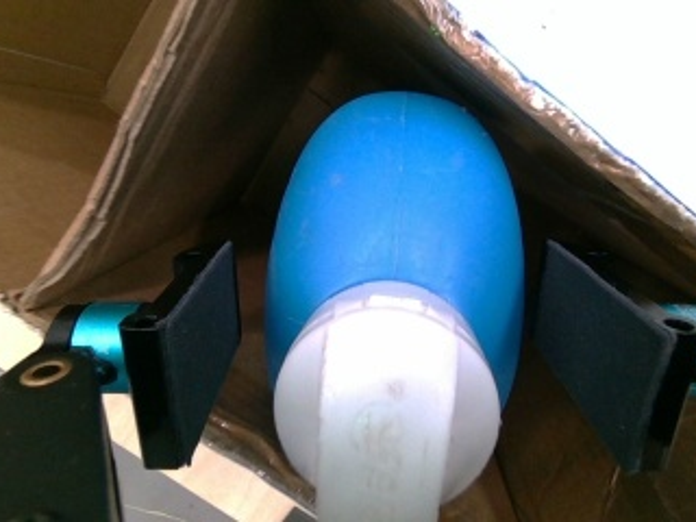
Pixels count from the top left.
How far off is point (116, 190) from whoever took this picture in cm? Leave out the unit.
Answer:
9.3
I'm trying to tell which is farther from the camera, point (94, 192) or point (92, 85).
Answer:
point (92, 85)
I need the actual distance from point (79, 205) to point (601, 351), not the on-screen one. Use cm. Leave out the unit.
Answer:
15.1
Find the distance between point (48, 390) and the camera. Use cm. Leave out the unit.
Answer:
6.2
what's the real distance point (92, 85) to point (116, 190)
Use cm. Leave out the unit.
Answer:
18.2
